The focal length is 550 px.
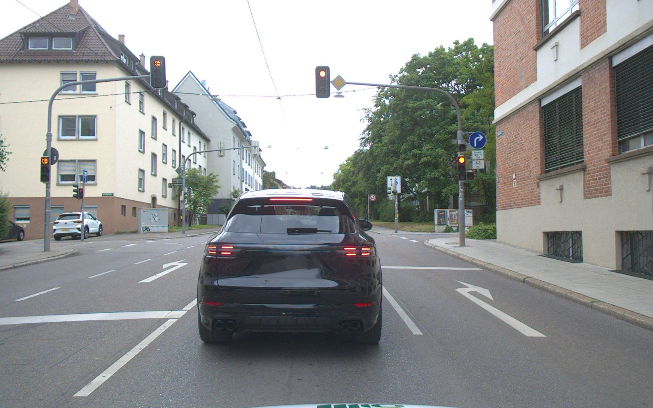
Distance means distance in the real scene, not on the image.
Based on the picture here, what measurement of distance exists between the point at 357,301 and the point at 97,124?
3602 centimetres

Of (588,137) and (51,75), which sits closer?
(588,137)

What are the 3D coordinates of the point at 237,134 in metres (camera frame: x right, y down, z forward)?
(-12.50, -8.29, 72.55)

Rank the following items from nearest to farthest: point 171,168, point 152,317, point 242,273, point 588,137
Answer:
1. point 242,273
2. point 152,317
3. point 588,137
4. point 171,168

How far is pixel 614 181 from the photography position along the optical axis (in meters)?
12.2

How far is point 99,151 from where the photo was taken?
37.0m

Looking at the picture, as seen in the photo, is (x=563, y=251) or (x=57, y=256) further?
(x=57, y=256)

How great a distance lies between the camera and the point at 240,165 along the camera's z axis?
76.4 meters

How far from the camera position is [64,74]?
37195 mm

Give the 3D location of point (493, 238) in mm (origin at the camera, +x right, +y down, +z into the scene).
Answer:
(6593, 1462, 22417)

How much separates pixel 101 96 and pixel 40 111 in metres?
4.17

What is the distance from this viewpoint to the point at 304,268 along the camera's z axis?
17.5ft

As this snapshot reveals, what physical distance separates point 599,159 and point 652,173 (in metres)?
2.20

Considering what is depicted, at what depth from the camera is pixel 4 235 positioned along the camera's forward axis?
59.1ft

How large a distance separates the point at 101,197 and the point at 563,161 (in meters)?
30.8

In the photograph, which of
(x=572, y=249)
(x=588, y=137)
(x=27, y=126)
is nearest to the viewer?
(x=588, y=137)

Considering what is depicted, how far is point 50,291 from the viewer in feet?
33.7

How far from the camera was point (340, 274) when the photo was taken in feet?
17.3

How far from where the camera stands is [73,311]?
321 inches

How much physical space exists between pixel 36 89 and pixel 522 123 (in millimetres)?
32839

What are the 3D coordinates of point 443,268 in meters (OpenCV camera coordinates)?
(2.77, 1.61, 13.62)

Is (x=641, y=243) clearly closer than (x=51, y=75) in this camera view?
Yes

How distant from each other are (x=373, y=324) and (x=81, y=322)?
13.8 feet
